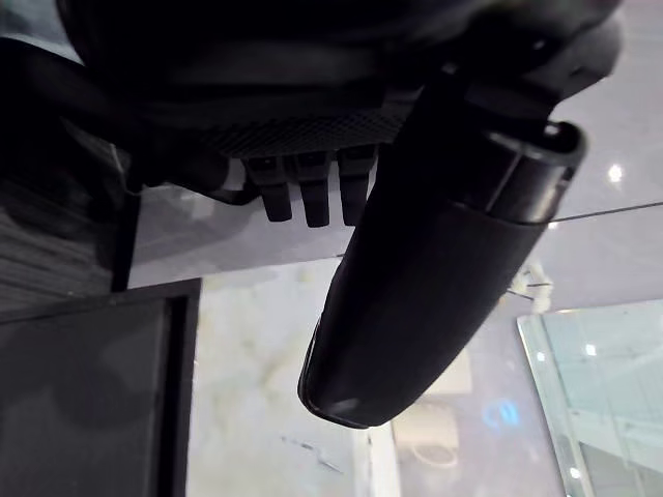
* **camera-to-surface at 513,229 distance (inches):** 2
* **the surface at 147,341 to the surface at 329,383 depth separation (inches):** 8
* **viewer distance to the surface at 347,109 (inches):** 2
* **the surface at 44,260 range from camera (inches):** 29
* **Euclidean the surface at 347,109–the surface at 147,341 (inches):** 12
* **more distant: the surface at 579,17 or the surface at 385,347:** surface at 385,347
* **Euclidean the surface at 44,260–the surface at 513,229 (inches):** 40
